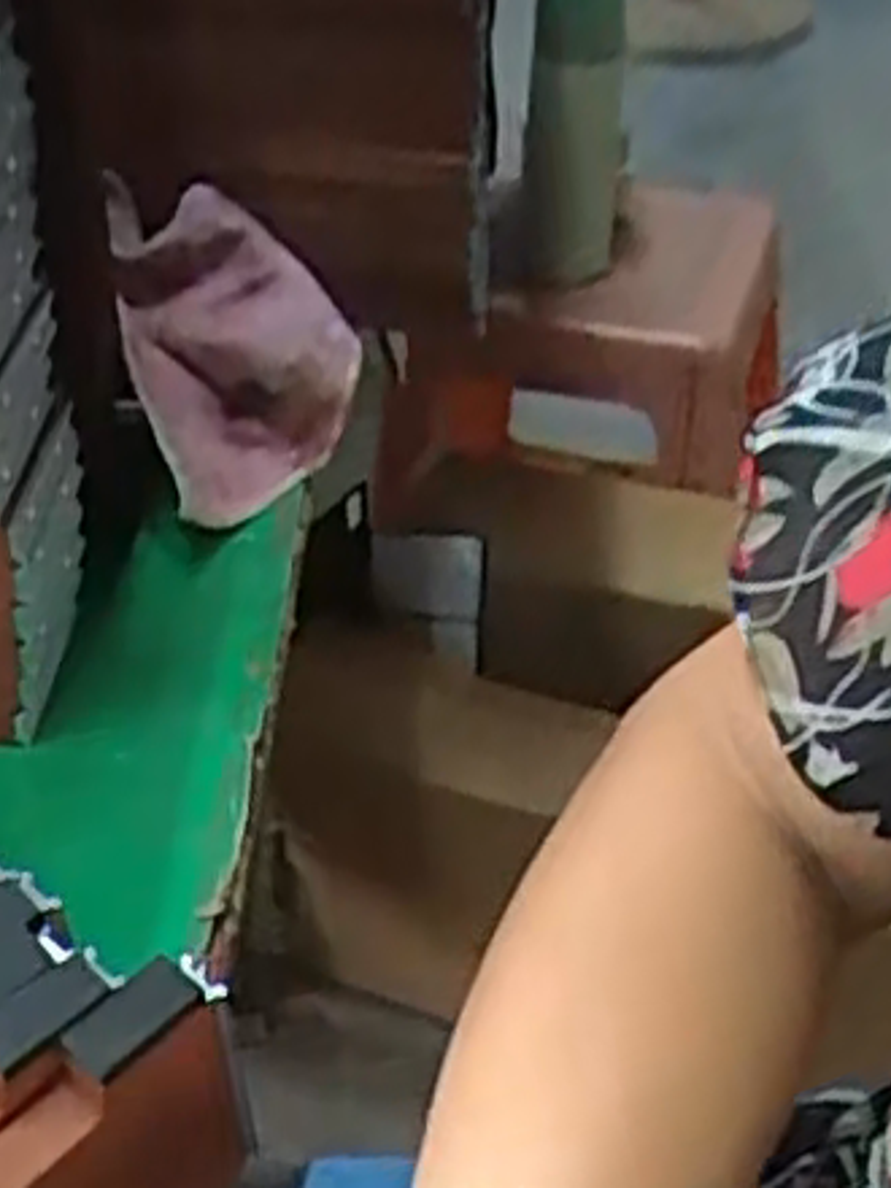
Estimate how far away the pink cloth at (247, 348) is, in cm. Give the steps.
Endpoints: (108, 169), (239, 523)
Physical size ~ 16.2 cm
Size in pixels = sqrt((239 - 108)**2 + (523 - 169)**2) = 377 px
Focal length ~ 1610 px
Distance = focal length * physical size / size in pixels = 1610 * 16.2 / 377 = 69.2 cm
